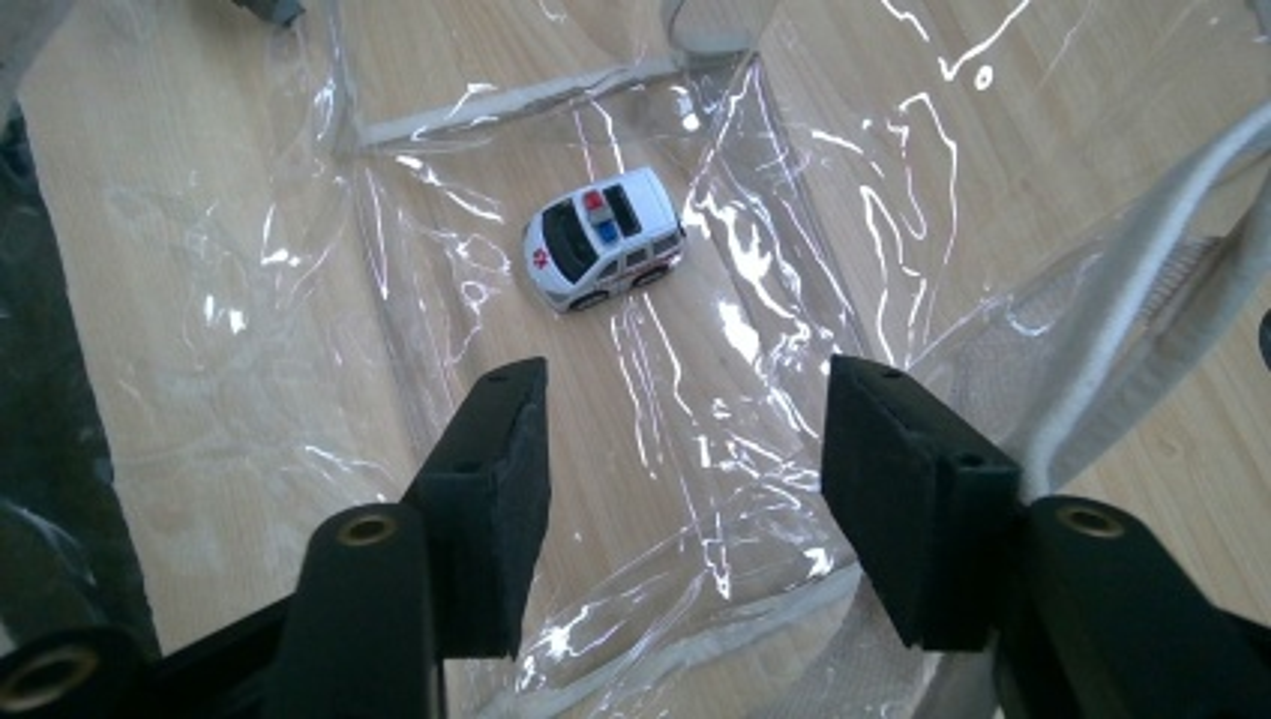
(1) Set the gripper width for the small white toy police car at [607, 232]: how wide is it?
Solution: 2.3 inches
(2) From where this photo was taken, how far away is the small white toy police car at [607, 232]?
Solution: 9.4 inches
